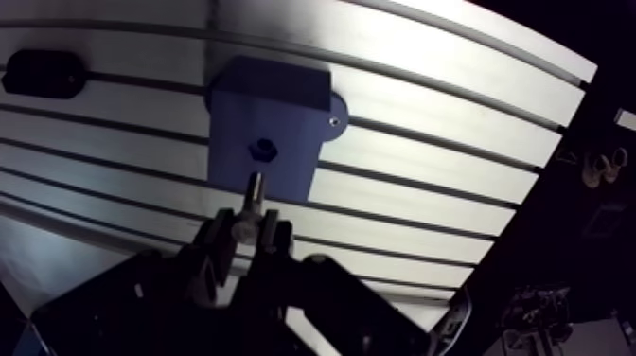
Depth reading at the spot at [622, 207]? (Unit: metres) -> 1.574
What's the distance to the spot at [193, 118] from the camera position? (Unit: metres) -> 0.303
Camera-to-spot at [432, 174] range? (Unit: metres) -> 0.328
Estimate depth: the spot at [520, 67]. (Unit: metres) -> 0.254
